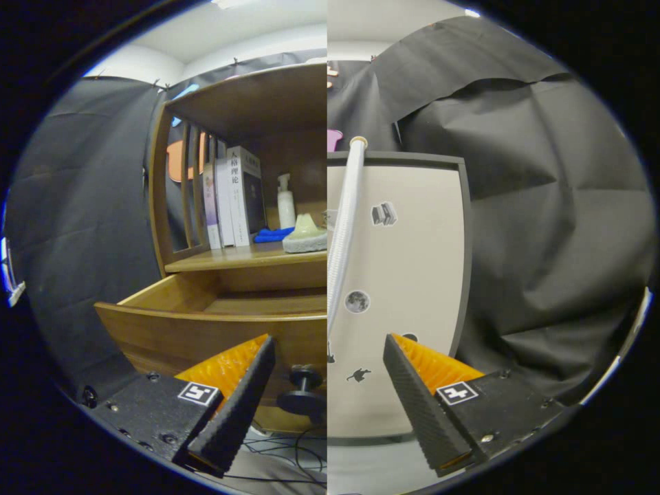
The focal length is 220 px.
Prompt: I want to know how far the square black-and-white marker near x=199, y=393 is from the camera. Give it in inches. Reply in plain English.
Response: From the lens, the square black-and-white marker near x=199, y=393 is about 2.2 inches away.

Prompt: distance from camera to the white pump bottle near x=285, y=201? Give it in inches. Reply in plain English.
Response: The distance from the camera to the white pump bottle near x=285, y=201 is 23.0 inches.

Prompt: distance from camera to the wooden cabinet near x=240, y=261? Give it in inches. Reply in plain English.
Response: Measured from the camera, the wooden cabinet near x=240, y=261 is 12.1 inches away.

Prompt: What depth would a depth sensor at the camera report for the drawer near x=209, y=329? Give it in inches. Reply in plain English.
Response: The drawer near x=209, y=329 appears at a camera distance of 5.4 inches.

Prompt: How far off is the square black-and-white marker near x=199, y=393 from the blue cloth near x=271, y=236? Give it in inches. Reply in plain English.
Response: The Euclidean distance from the blue cloth near x=271, y=236 to the square black-and-white marker near x=199, y=393 measures 18.3 inches.

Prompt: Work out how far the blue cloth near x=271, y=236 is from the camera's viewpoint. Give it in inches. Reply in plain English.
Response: From the viewpoint of this photo, the blue cloth near x=271, y=236 is 19.8 inches away.

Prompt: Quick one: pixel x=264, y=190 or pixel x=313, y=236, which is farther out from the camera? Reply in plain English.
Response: Comparing pixel x=264, y=190 and pixel x=313, y=236, the more distant object is pixel x=264, y=190.

